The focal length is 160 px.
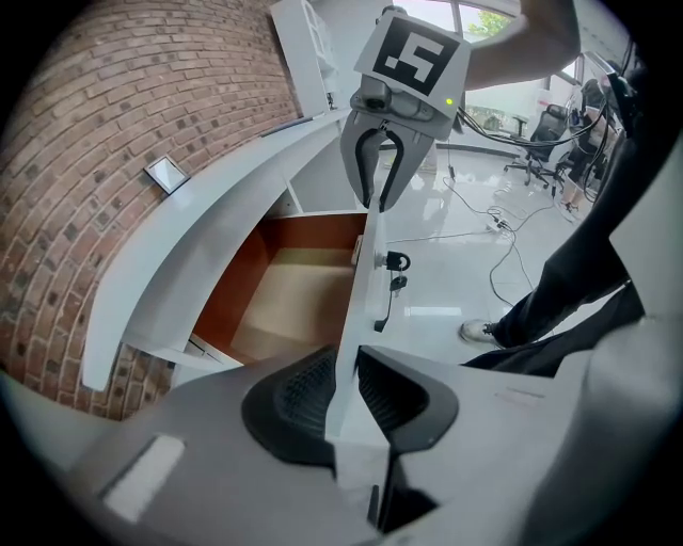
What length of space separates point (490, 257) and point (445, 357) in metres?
0.659

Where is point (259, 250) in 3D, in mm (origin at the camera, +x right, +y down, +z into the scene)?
(-201, -43, 355)

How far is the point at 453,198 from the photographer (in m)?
1.150

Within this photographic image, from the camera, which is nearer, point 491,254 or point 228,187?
point 228,187

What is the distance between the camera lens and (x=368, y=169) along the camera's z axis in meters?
0.177

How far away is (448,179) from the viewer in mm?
1345

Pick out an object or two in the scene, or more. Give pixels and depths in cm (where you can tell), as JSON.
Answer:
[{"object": "desk drawer", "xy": [287, 303], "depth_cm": 28.4}, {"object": "brick wall", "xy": [116, 116]}, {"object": "key", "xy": [397, 262]}]

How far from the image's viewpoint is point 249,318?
0.983 ft

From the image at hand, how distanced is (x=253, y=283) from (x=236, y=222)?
192mm

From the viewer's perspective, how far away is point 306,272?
12.75 inches

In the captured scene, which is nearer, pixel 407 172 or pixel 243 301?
pixel 407 172

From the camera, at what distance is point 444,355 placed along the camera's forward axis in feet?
1.879

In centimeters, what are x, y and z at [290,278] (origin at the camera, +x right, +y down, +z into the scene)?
(-11.1, 2.2, 32.1)

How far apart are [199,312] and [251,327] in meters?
0.164

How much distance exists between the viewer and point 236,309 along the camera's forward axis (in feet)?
0.963

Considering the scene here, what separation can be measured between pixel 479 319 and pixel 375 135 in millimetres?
835

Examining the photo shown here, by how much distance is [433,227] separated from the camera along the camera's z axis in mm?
991

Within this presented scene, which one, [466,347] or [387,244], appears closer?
[466,347]
